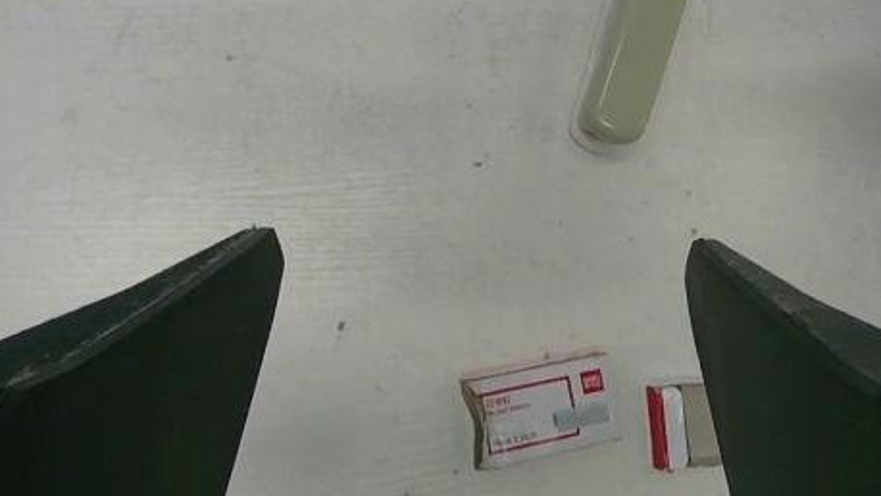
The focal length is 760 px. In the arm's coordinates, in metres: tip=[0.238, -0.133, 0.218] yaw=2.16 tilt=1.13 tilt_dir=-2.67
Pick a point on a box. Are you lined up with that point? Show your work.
Box: pixel (541, 408)
Going straight down, the gripper lands at: (395, 305)
Error right in the image ≈ 0.066 m
Error up in the image ≈ -0.044 m
Image right, in the arm's axes = (cos(yaw), sin(yaw)) = (cos(2.16), sin(2.16)) = (-0.556, 0.831)
Image up, in the arm's axes = (-sin(yaw), cos(yaw)) = (-0.831, -0.556)
Move = error right * image right + error up * image up = 0.066 * (-0.556, 0.831) + (-0.044) * (-0.831, -0.556) = (0.000, 0.079) m
New position = tip + move = (0.238, -0.133) + (0.000, 0.079) = (0.238, -0.054) m
Distance to move = sqrt(0.000^2 + 0.079^2) = 0.079 m
Lined up (within 0.02 m)? 0.079 >= 0.02, so no
